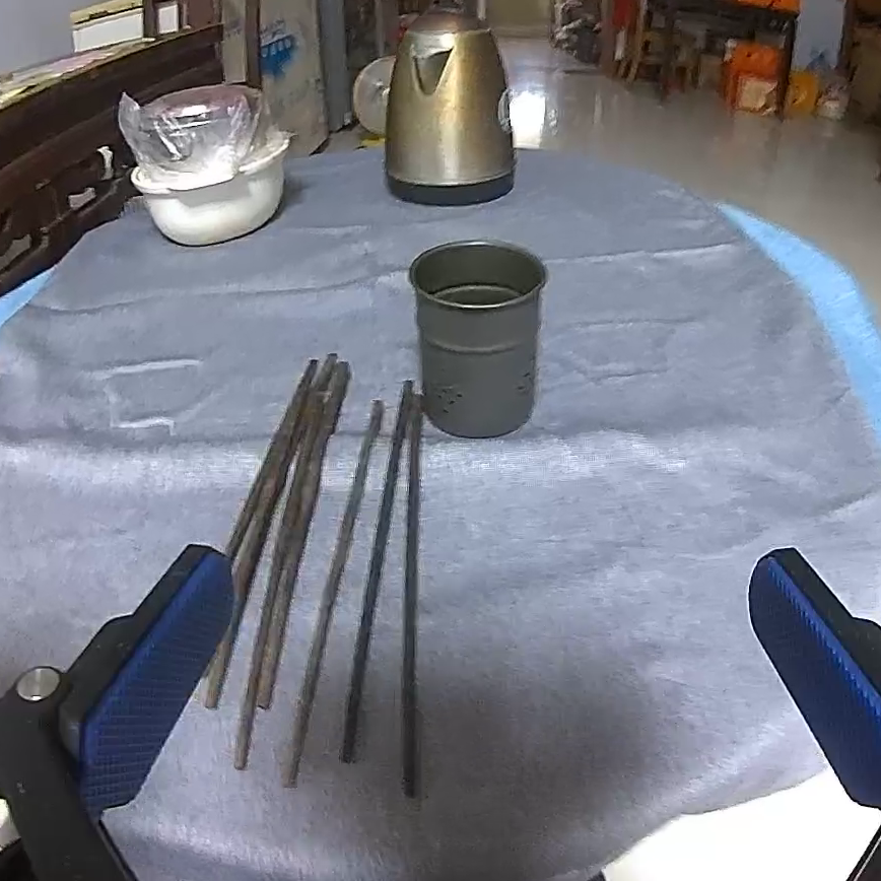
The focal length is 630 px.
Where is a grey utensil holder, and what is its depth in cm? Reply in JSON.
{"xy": [462, 381], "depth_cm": 36.7}
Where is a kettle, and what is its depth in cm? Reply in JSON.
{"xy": [451, 147], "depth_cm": 65.3}
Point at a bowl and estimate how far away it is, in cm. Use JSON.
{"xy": [219, 211], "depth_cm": 59.8}
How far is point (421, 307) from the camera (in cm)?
35.1
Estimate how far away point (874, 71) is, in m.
3.64
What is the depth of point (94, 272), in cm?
57.8
